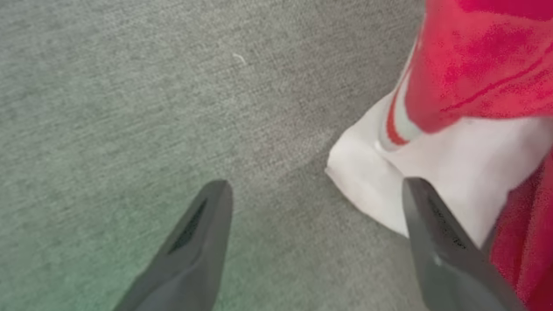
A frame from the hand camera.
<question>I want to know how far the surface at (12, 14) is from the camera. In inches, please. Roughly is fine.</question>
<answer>5</answer>
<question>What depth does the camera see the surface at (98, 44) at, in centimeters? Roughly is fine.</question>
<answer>13</answer>
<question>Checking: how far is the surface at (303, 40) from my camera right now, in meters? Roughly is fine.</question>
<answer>0.14</answer>
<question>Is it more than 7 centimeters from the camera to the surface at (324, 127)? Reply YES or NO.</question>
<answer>YES</answer>
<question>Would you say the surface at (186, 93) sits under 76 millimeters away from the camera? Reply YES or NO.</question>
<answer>NO</answer>
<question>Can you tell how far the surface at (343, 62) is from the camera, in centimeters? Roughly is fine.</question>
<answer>15</answer>
